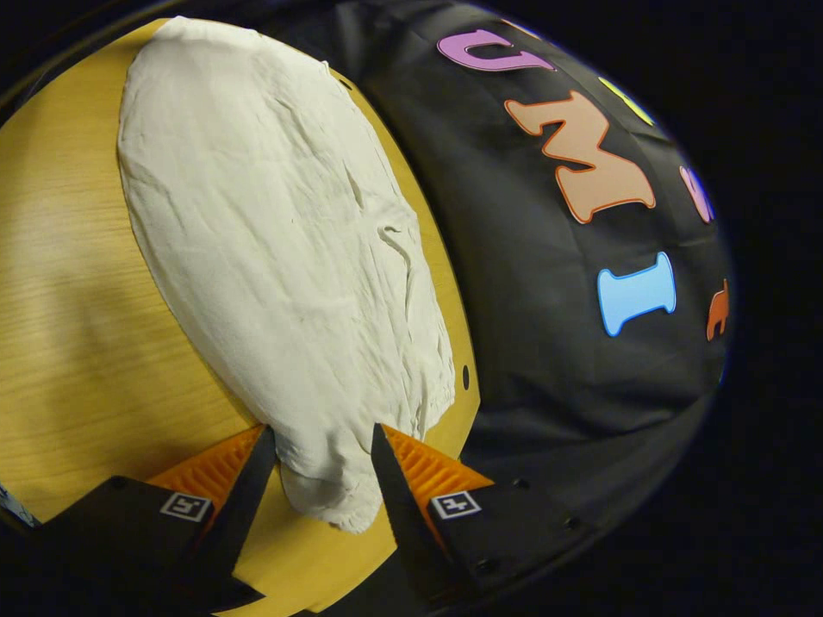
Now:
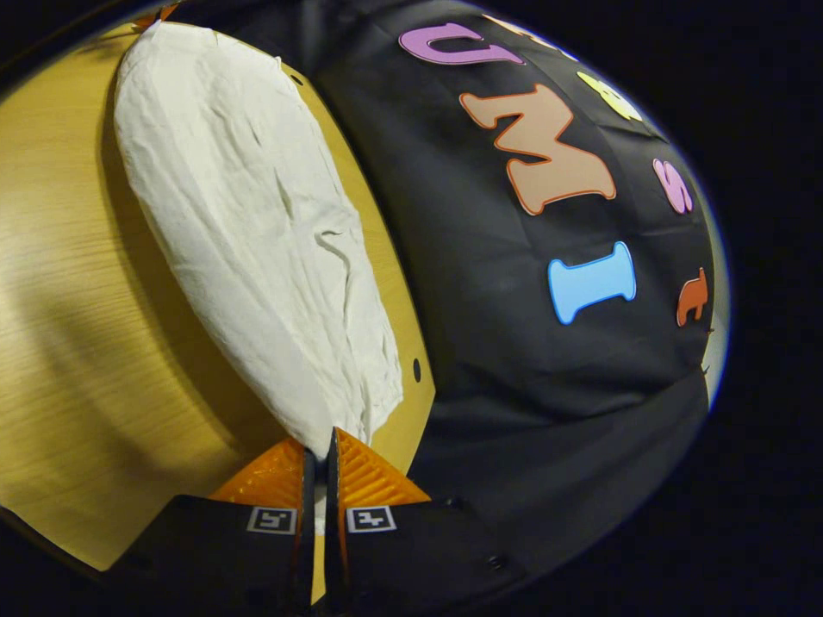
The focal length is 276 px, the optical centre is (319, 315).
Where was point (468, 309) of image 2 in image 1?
[519, 318]
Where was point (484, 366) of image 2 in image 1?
[531, 377]
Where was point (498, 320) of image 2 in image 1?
[547, 330]
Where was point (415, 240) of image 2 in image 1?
[469, 246]
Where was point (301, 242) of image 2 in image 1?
[368, 231]
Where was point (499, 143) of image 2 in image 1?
[547, 150]
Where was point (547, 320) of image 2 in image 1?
[595, 332]
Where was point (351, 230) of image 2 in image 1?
[409, 229]
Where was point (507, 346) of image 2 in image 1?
[554, 357]
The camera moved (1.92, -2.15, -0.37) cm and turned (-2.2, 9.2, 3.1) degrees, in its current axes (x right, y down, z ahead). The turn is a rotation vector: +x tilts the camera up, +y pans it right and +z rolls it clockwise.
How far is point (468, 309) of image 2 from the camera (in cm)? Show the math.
Same point in image 1: (519, 318)
Lens distortion: too large to triangulate
Estimated depth ~ 59.4 cm
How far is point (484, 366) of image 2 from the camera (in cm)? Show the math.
Same point in image 1: (531, 377)
Lens distortion: too large to triangulate
Estimated depth ~ 60.8 cm
